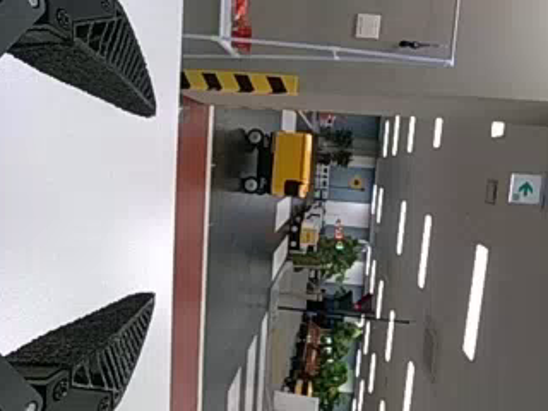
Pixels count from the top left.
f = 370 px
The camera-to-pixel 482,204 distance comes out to 4.01 m.
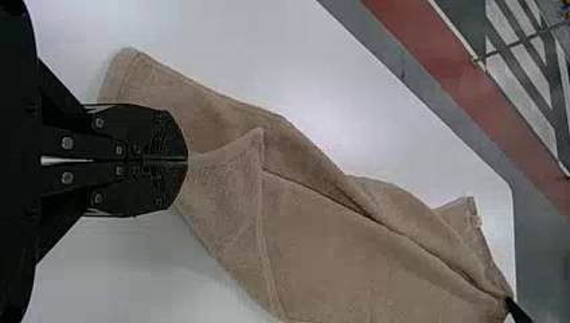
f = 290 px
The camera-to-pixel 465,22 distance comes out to 3.23 m.
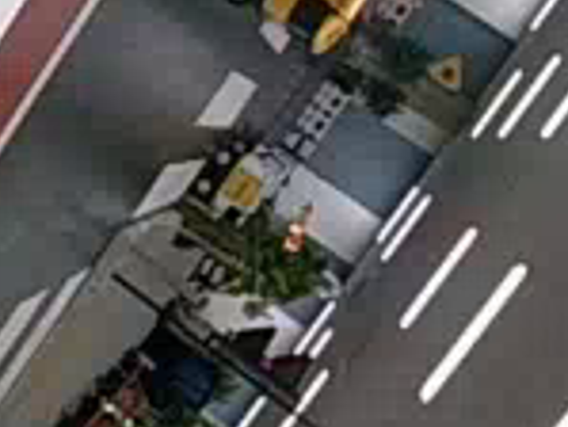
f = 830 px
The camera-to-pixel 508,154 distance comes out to 9.89 m.
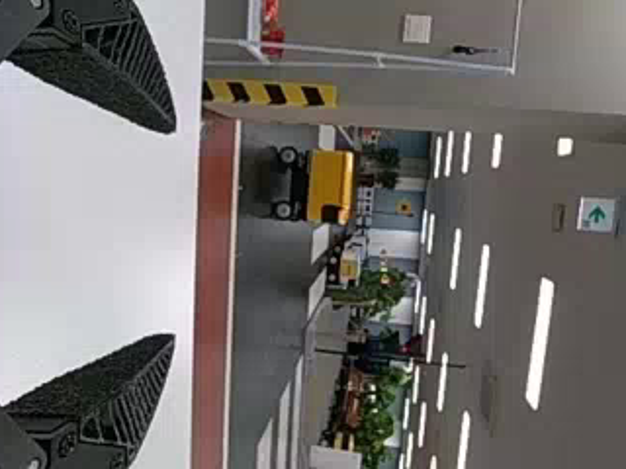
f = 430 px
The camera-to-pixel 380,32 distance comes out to 2.01 m.
